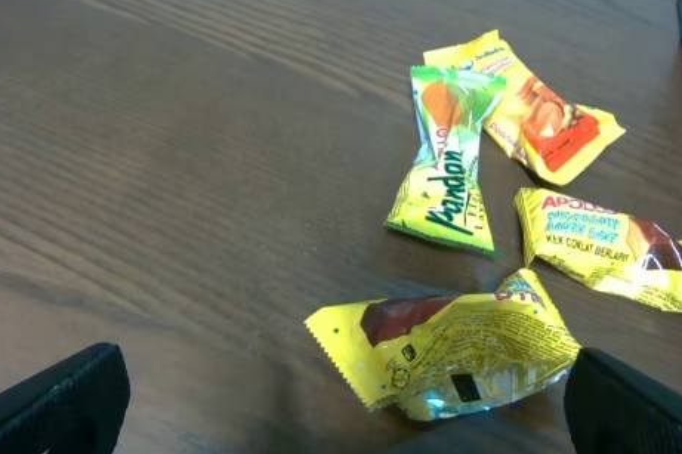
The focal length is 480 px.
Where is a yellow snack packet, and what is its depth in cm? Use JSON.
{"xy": [447, 355], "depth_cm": 18.1}
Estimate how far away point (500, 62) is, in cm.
29.8
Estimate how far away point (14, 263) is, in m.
0.214
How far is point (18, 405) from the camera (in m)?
0.067
